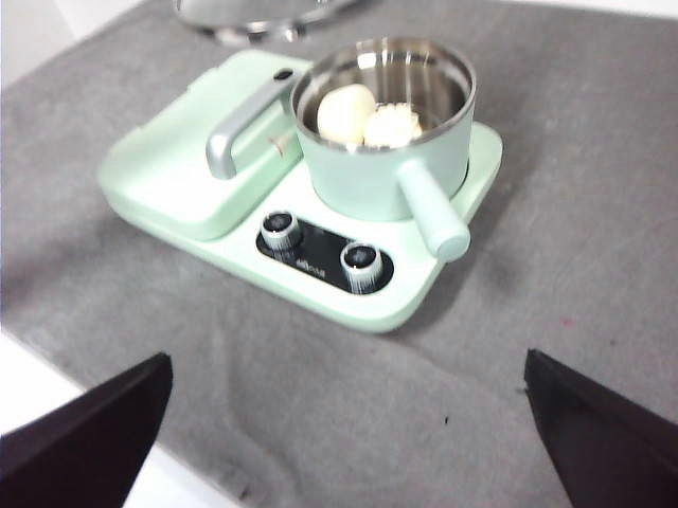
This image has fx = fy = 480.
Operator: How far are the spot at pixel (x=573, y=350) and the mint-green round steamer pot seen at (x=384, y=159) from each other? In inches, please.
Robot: Around 8.5 in.
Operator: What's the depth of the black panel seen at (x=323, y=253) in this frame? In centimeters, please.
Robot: Around 41.3 cm.
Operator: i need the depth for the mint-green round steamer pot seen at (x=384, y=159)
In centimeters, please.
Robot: Around 36.8 cm.
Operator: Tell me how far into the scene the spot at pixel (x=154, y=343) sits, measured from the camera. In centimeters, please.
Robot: Around 44.5 cm.
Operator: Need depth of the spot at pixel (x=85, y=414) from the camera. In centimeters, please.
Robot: Around 9.0 cm.
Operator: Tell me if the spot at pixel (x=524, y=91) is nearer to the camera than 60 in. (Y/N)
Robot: Y.
